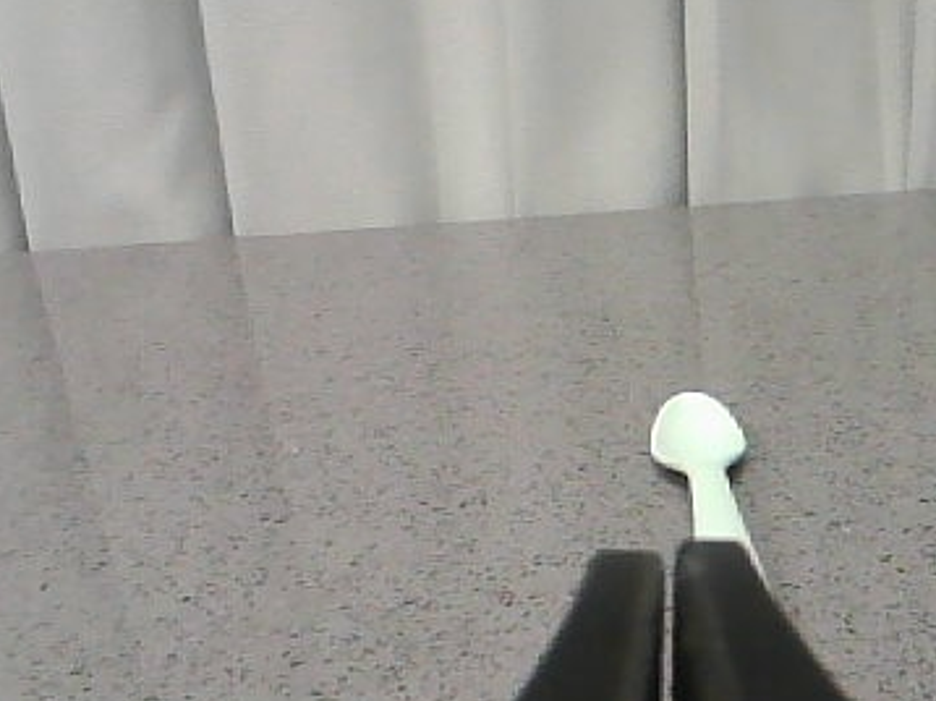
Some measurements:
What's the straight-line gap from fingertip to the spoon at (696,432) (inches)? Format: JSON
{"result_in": 12.9}
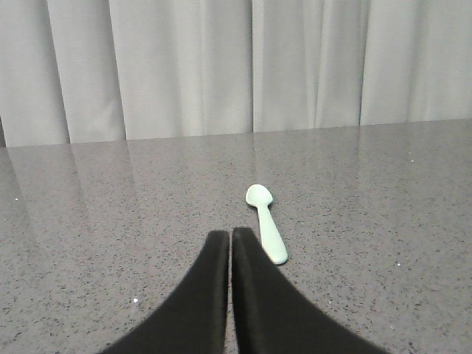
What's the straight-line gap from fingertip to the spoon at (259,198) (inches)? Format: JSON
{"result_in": 12.7}
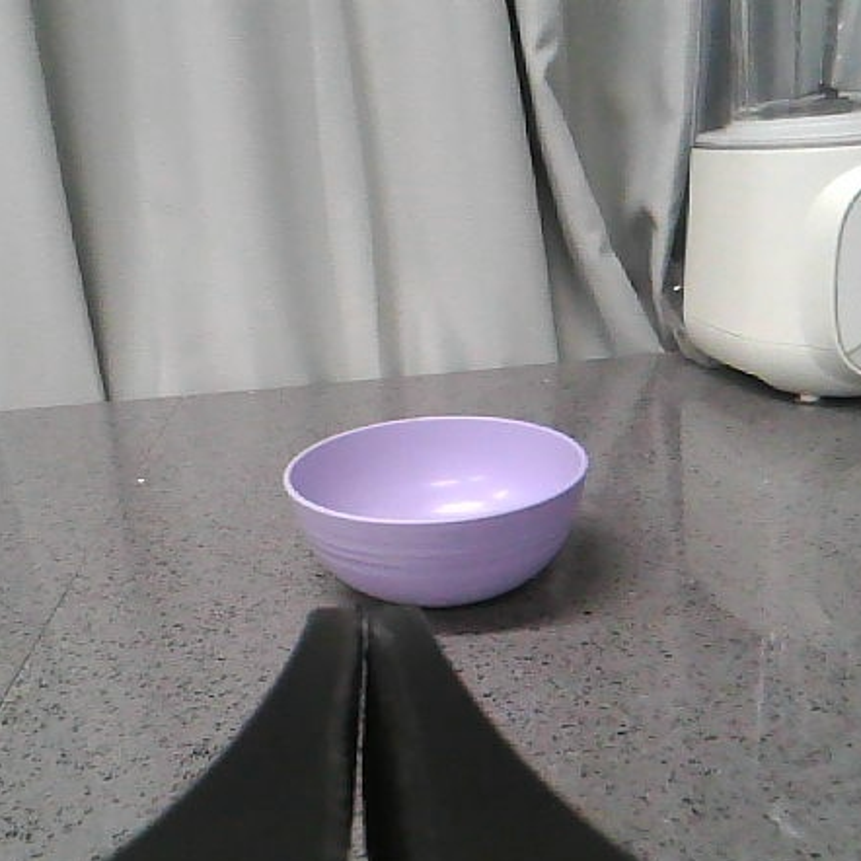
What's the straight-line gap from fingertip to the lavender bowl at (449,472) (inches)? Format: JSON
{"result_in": 14.6}
